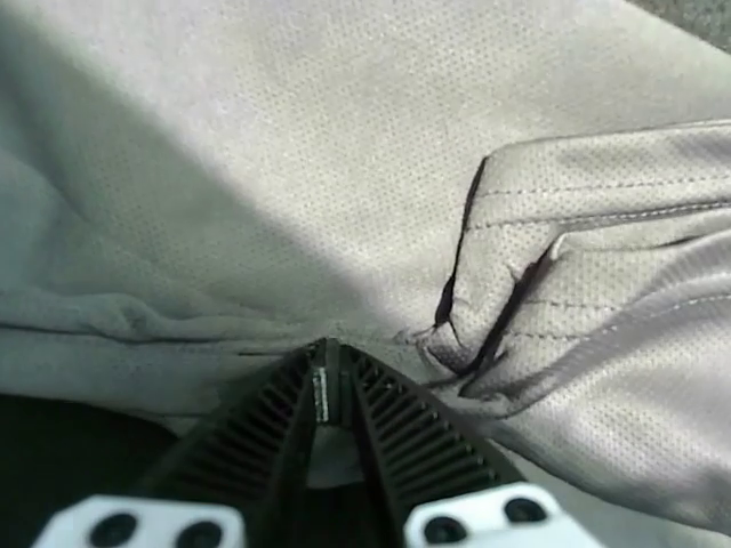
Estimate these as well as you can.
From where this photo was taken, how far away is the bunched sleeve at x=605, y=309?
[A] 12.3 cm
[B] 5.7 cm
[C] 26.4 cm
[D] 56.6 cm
A

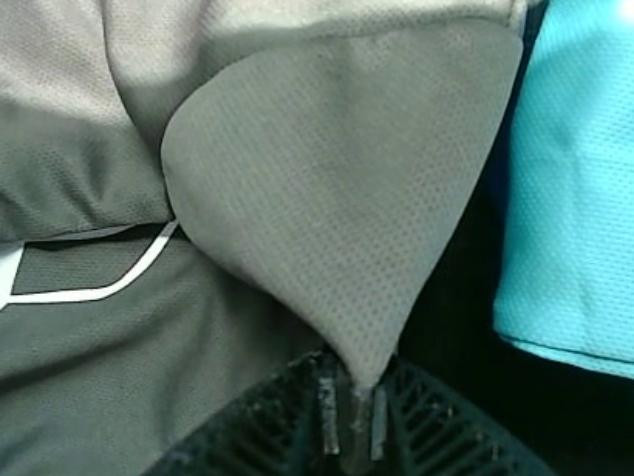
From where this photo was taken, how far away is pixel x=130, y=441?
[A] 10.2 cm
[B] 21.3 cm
B

